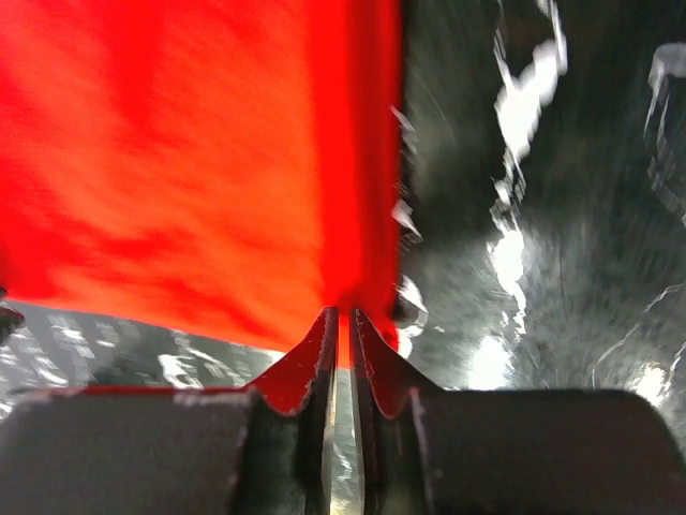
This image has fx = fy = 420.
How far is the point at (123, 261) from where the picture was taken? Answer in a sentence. The image puts the point at (123, 261) at a depth of 20.5 centimetres.
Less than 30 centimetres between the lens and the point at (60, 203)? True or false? true
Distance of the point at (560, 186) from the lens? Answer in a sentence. The point at (560, 186) lies at roughly 12.9 centimetres from the camera.
